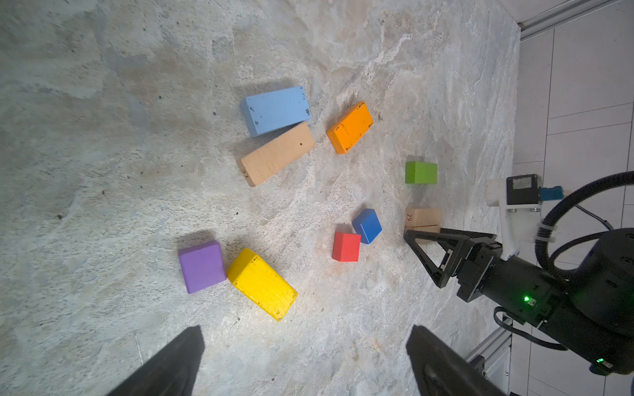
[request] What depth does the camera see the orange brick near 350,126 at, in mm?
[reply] 245 millimeters
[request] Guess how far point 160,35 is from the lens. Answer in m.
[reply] 0.160 meters
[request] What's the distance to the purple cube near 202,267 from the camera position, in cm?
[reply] 17.0 centimeters
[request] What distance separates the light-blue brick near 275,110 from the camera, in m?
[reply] 0.196 meters
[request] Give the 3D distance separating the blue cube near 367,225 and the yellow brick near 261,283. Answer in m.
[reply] 0.145 meters
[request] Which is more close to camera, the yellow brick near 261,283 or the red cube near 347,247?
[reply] the yellow brick
